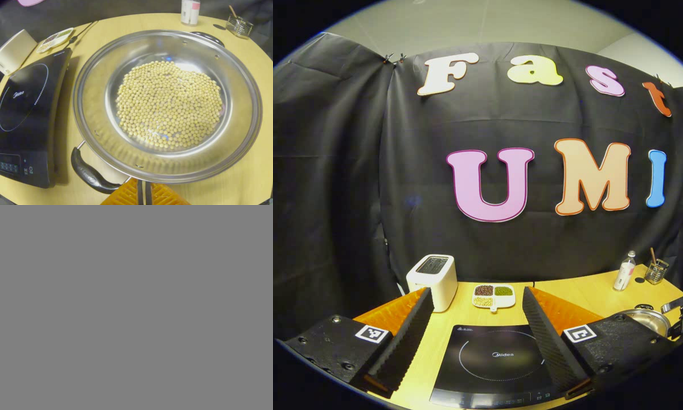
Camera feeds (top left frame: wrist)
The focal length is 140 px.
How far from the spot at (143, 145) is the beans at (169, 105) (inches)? Best guess: 3 inches.
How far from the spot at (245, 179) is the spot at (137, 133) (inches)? Best guess: 9 inches.
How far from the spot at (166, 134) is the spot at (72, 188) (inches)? Best guess: 8 inches.
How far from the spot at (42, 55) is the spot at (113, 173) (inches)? Best guess: 21 inches.
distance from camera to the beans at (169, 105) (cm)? About 21 centimeters from the camera.
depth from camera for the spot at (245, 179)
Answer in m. It's 0.14 meters away.
